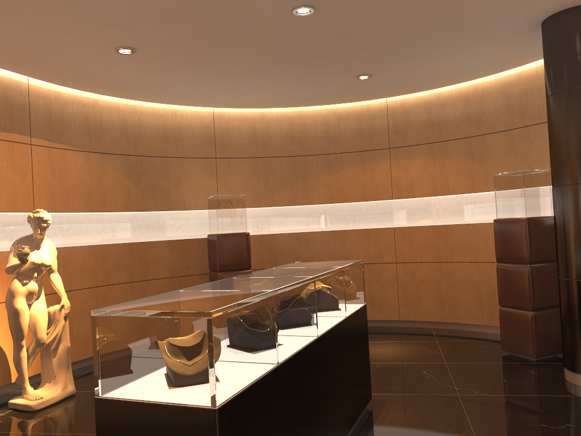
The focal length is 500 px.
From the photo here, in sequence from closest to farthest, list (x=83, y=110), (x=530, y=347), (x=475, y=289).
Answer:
1. (x=530, y=347)
2. (x=83, y=110)
3. (x=475, y=289)

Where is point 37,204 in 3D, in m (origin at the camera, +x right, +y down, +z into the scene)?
(-2.79, -0.15, 5.56)

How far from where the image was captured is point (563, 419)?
3734mm

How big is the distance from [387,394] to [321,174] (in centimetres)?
382

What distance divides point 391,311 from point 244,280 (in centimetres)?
465

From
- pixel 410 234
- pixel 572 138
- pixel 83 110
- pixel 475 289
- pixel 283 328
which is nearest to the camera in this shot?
pixel 283 328

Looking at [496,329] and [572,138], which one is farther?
[496,329]

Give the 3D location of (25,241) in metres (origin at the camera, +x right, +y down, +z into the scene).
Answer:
(-2.49, 0.22, 4.74)

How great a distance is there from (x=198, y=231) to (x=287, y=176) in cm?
156

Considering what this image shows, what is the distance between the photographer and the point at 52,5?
381 cm

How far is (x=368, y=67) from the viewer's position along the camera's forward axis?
19.0ft

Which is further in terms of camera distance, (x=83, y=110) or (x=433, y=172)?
(x=433, y=172)

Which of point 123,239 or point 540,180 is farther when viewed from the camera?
point 123,239

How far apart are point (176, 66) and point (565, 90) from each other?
3.79 meters

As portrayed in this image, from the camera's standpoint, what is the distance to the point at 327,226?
7.54 meters

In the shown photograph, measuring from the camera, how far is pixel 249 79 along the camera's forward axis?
5.96m

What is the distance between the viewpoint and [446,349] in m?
5.89

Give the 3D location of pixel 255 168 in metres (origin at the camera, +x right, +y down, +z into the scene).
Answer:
(-0.53, -0.74, 7.50)

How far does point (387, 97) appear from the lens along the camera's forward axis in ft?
23.6

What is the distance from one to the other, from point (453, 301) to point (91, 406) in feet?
15.4

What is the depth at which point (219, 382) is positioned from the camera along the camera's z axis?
1.98 meters

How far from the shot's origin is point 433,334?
6740 millimetres

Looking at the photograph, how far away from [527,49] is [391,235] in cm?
301
